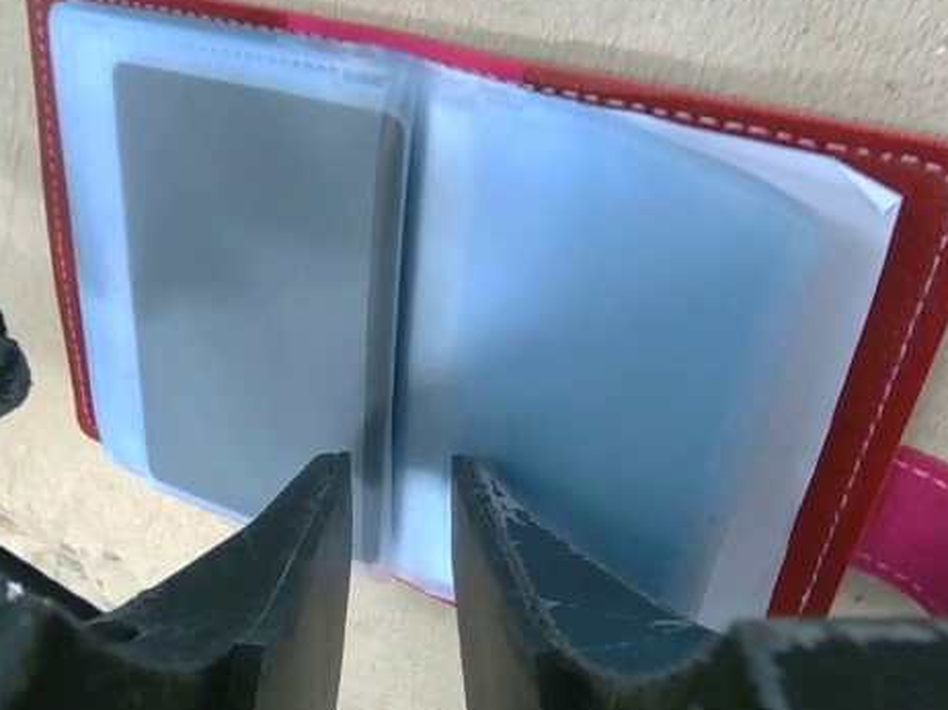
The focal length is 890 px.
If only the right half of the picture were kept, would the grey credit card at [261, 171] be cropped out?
yes

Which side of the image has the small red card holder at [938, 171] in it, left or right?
right

